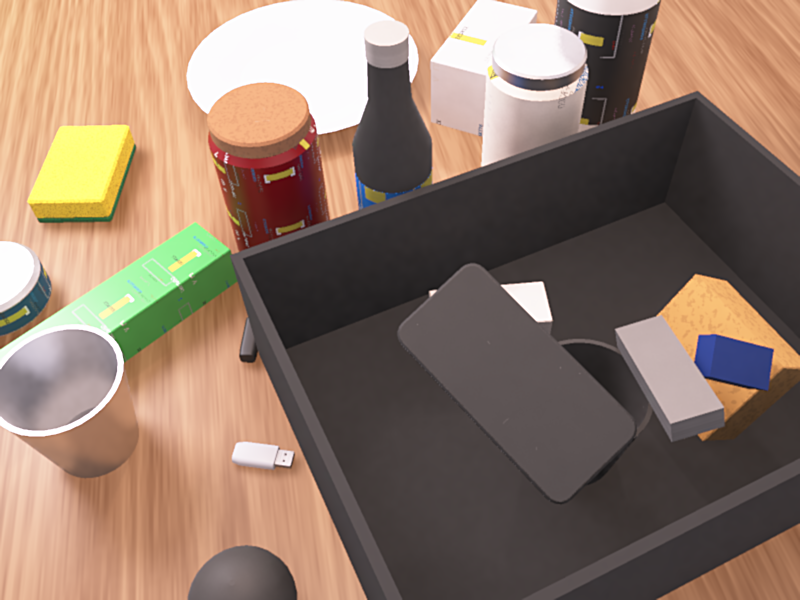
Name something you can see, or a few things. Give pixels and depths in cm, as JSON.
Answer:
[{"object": "jar", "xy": [532, 89], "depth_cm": 63.9}, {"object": "plug", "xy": [262, 456], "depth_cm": 58.5}]

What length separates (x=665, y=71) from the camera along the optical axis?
2.862 feet

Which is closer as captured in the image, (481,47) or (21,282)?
(21,282)

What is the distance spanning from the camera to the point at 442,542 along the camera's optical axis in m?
0.545

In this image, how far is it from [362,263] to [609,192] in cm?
23.2

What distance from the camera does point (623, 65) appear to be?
708mm

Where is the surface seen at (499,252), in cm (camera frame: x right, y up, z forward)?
(8.5, 4.0, 68.5)

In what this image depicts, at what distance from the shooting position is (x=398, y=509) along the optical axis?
0.561 meters

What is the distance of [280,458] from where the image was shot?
23.05 inches

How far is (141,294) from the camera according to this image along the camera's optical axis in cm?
64.5

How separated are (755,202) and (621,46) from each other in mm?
178

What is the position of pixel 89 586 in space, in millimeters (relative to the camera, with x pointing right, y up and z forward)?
(-207, -191, 537)

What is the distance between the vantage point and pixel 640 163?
2.238 feet

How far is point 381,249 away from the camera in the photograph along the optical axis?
0.615m

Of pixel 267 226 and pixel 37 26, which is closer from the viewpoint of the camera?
pixel 267 226

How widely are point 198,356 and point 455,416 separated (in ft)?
0.706

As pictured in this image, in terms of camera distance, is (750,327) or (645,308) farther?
(645,308)

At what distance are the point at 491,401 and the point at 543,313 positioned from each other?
12.8cm
